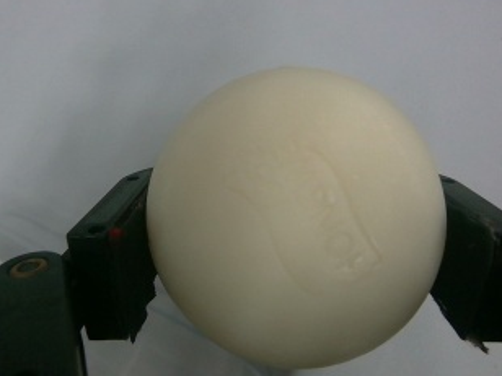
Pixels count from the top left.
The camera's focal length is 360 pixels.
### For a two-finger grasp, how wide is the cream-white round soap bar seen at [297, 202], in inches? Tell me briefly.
The width across the cream-white round soap bar seen at [297, 202] works out to 2.5 inches.

